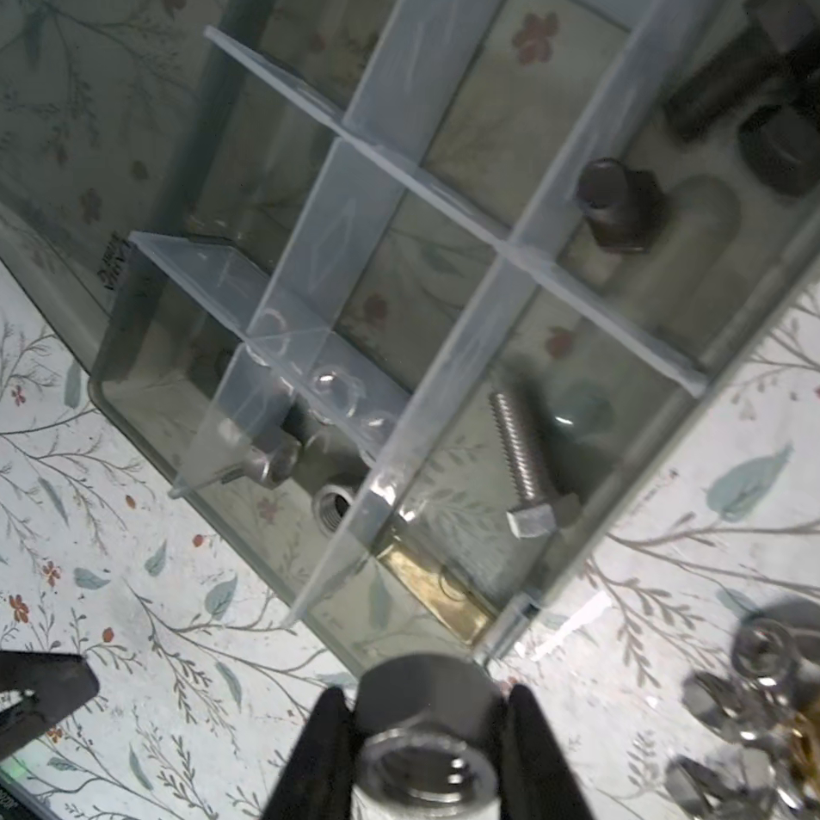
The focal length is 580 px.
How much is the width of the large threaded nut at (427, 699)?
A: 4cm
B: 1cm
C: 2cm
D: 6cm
C
